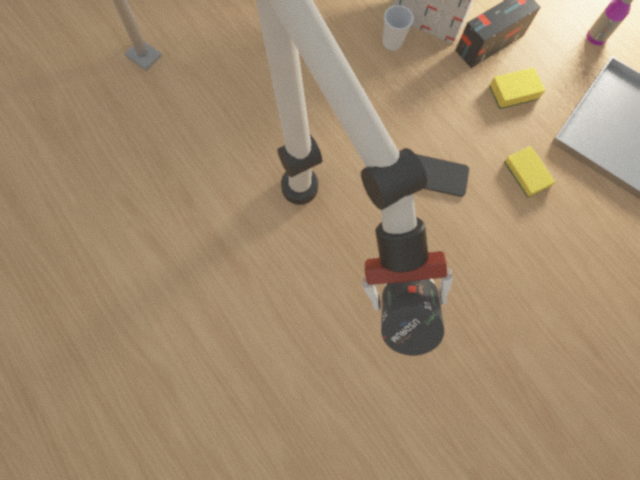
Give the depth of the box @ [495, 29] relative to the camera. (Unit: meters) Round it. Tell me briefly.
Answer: 1.19 meters.
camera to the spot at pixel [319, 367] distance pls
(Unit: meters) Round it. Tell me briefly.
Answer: Looks like 1.05 meters.
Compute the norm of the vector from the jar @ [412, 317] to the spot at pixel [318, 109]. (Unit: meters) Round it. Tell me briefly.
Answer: Approximately 0.64 meters.
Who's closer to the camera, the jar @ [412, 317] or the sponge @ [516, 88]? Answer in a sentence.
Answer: The jar is closer.
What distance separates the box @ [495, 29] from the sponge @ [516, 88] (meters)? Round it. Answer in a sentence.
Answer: It's about 0.14 meters.
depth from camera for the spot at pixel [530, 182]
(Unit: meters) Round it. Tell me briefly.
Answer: Somewhere near 1.16 meters.
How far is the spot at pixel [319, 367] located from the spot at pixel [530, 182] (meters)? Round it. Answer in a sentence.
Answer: I get 0.60 meters.
